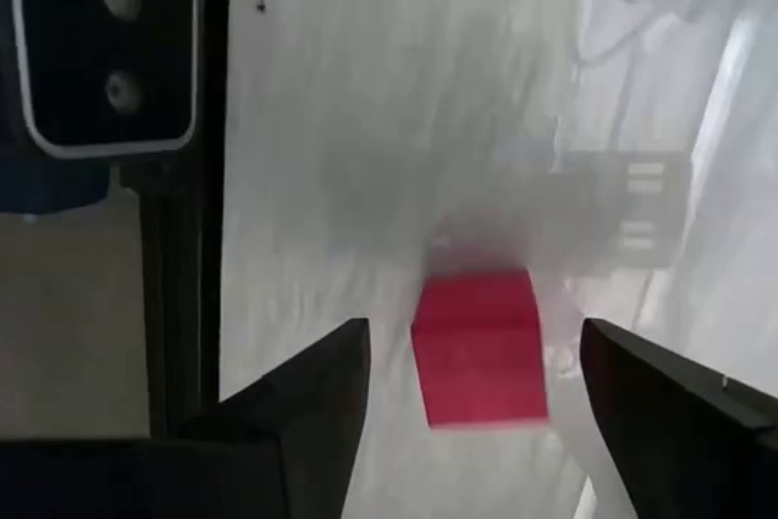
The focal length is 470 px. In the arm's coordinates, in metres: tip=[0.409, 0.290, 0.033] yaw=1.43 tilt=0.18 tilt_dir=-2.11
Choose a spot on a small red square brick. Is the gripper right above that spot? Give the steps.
Small red square brick: at (477, 346)
Spot straight below the gripper: (475, 339)
Error right in the picture ≈ 0.001 m
Error up in the picture ≈ -0.001 m
Picture right, in the arm's axes = (cos(yaw), sin(yaw)) = (cos(1.43), sin(1.43)) = (0.140, 0.990)
Picture up, in the arm's axes = (-sin(yaw), cos(yaw)) = (-0.990, 0.140)
Move = error right × picture right + error up × picture up = 0.001 × (0.140, 0.990) + (-0.001) × (-0.990, 0.140) = (0.001, 0.001) m
New position = tip + move = (0.409, 0.290) + (0.001, 0.001) = (0.410, 0.291) m
Length of the move = √(0.001² + 0.001²) = 0.001 m
Lined up (within 0.02 m)? 0.001 < 0.02, so yes
